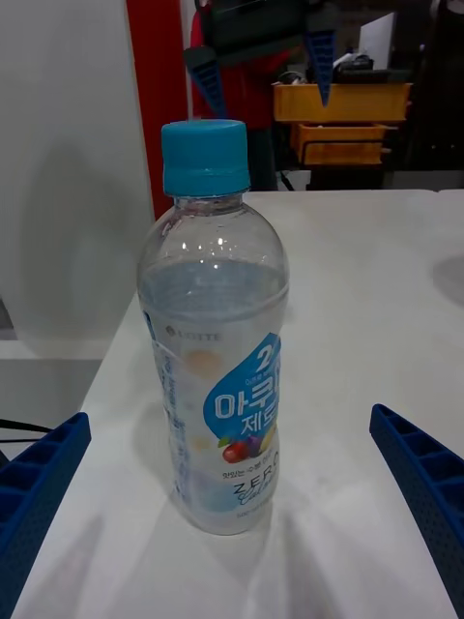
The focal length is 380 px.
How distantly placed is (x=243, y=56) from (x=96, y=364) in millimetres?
935

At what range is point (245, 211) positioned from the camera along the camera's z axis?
0.471 feet

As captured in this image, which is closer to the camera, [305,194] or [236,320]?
[236,320]

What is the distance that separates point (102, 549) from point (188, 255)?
0.179 m

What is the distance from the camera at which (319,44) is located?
0.410m

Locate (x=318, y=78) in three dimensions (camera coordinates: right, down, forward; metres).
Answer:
(0.100, -0.259, 0.417)

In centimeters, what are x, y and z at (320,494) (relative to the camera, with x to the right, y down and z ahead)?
(5.8, 11.5, 23.9)

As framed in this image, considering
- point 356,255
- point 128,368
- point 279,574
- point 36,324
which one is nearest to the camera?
point 279,574

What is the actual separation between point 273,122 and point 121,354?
4.243 feet

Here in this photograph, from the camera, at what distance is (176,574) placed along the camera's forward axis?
0.653ft

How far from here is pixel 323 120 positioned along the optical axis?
50.49 inches

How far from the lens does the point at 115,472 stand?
254 mm

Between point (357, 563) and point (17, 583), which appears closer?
point (17, 583)

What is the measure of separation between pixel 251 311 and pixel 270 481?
4.52 inches

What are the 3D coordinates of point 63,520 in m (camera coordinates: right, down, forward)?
(-0.099, 0.125, 0.225)

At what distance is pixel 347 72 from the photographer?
121.0 cm

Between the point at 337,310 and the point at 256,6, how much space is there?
0.339 m

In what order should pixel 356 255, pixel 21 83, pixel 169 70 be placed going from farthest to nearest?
pixel 169 70 > pixel 21 83 > pixel 356 255

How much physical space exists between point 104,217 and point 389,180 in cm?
100.2

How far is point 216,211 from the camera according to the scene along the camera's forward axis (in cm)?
13.6

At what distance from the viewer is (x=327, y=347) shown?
1.227 feet

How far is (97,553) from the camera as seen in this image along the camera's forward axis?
208 millimetres

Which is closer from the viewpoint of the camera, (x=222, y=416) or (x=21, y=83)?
(x=222, y=416)
